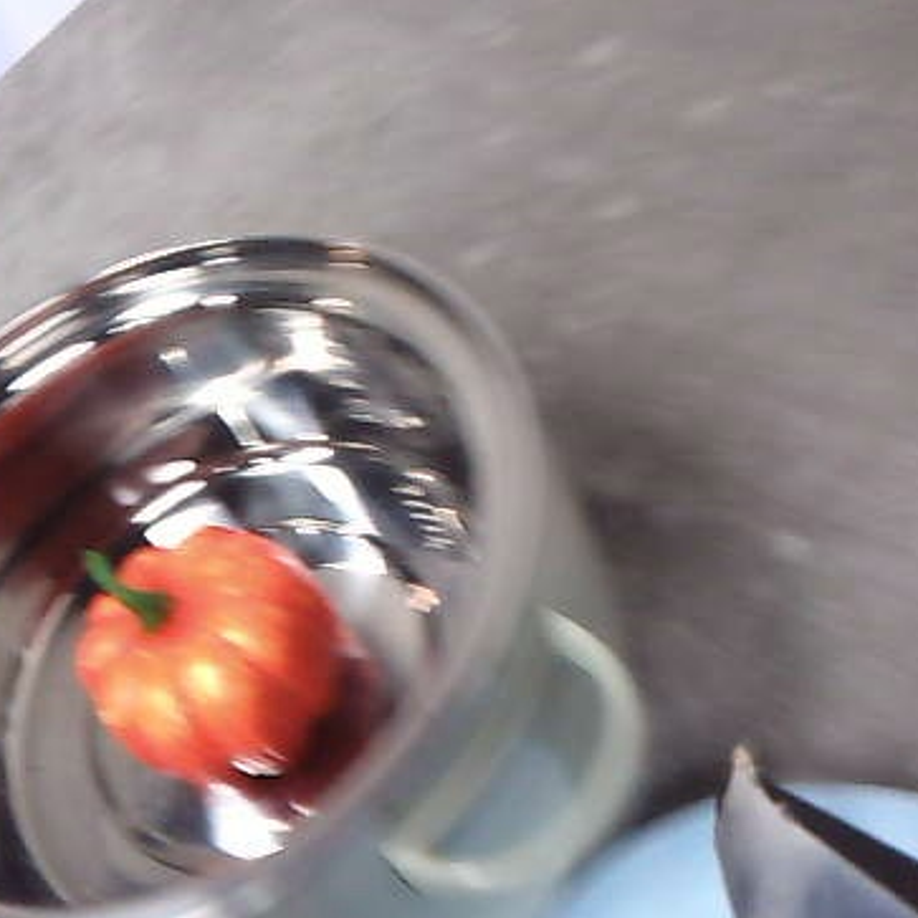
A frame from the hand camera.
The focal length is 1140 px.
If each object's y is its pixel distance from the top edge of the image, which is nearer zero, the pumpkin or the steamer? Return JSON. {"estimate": "the pumpkin"}
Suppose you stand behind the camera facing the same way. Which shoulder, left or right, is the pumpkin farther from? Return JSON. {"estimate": "right"}
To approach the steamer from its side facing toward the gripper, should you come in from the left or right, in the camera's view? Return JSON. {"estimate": "left"}
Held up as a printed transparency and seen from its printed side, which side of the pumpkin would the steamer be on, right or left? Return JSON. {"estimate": "right"}
